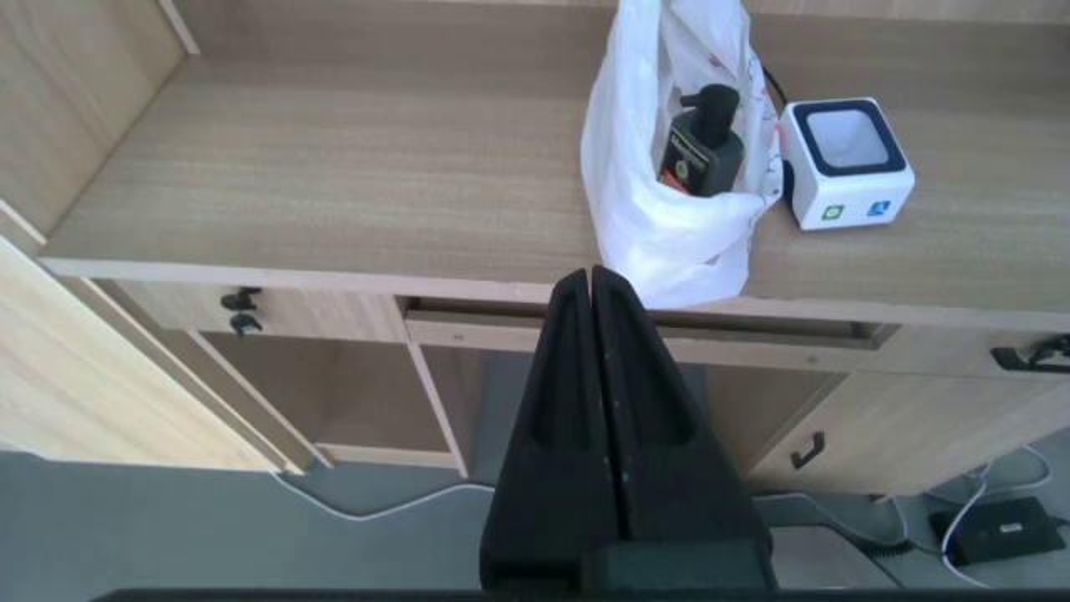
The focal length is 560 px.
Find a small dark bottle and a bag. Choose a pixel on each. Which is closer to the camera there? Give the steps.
Small dark bottle: at (704, 149), depth ≈ 46.1 cm
Bag: at (674, 236), depth ≈ 40.9 cm
Compare the depths: 40.9 < 46.1
Closer to the camera: bag
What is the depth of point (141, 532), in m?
1.06
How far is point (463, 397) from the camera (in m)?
0.99
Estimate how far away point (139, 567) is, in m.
1.03
